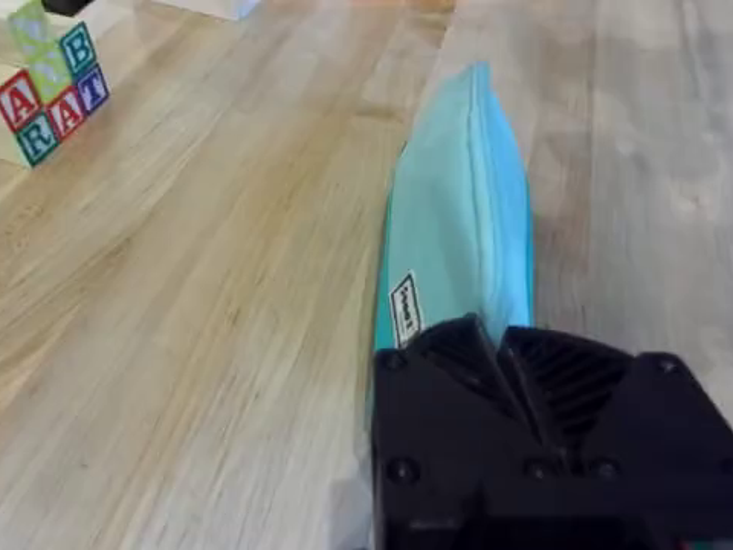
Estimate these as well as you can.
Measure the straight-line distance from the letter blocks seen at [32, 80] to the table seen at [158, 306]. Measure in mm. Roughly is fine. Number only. 172
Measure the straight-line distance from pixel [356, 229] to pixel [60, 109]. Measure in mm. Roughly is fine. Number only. 219
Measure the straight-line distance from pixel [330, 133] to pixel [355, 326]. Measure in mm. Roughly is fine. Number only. 168
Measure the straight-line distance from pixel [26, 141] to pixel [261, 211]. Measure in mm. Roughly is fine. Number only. 158
